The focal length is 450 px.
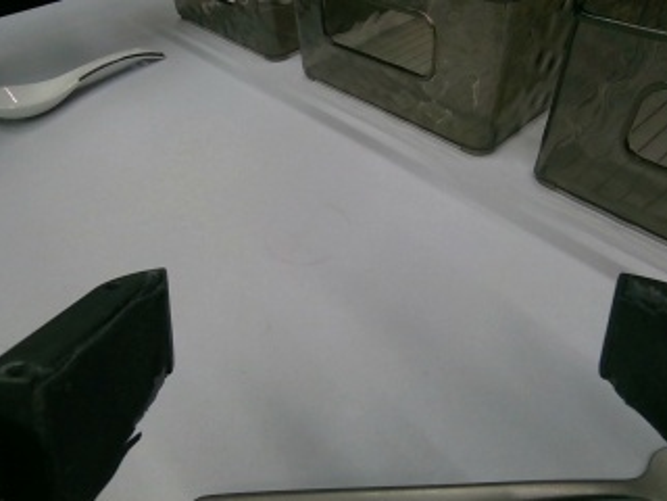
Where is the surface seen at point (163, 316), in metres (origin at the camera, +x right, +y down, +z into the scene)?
(-0.029, 0.011, 0.078)

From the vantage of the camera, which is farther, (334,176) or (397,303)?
(334,176)

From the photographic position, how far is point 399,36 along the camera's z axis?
0.332 meters

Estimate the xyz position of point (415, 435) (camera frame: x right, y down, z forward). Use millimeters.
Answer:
(26, 57, 140)

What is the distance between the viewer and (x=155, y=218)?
0.224m

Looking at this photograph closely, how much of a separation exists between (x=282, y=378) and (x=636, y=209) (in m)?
0.157

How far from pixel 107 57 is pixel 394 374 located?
13.19 inches

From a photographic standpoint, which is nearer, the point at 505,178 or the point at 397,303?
the point at 397,303

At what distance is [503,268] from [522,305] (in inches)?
0.73

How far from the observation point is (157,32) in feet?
1.291

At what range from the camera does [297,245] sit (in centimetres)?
20.1

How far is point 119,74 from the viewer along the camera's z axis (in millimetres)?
343

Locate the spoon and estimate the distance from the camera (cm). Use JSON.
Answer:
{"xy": [55, 88], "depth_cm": 31.8}

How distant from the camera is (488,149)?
0.229 metres

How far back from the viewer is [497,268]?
0.181 m

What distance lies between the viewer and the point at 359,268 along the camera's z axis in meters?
0.188

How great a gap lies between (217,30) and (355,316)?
0.299 meters

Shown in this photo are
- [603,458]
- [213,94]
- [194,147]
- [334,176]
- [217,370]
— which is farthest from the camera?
[213,94]
